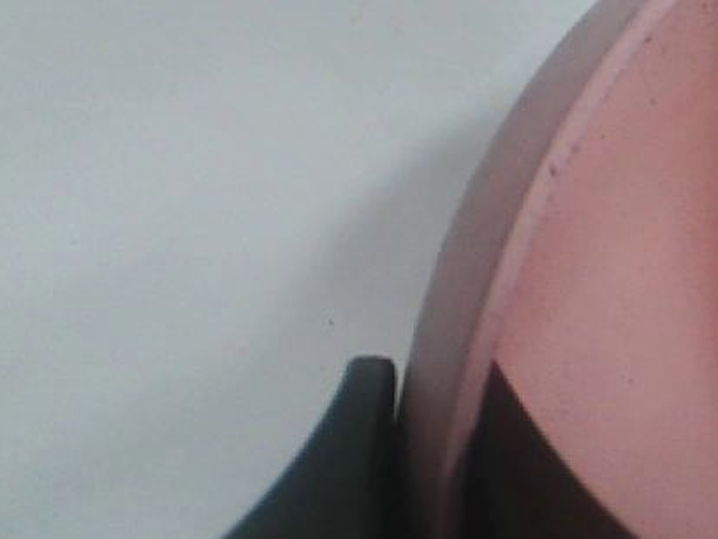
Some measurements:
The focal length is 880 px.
1. In this photo, does pixel (241,125) lie less than 0.4 metres from the point the shot was taken from? Return a boolean.
true
2. depth of the pink plate @ (630,242)
(Unit: metres) Leave out the unit.
0.142
3. Depth reading at pixel (370,305), in metres? Leave out the unit.
0.273
4. Range to pixel (197,443), in metres? Leave out the unit.
0.253
